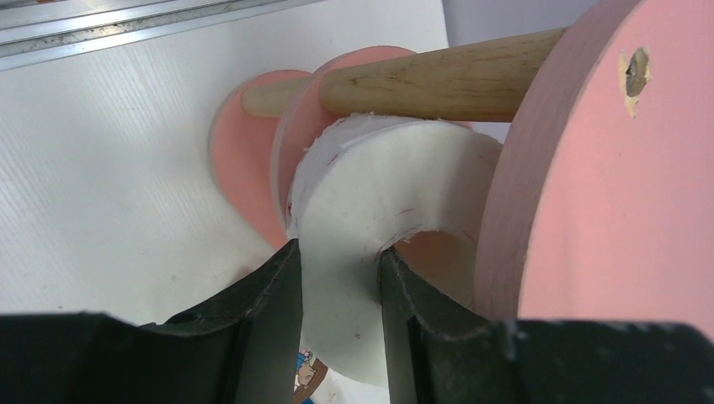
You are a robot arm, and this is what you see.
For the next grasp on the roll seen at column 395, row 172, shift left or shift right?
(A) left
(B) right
(B)
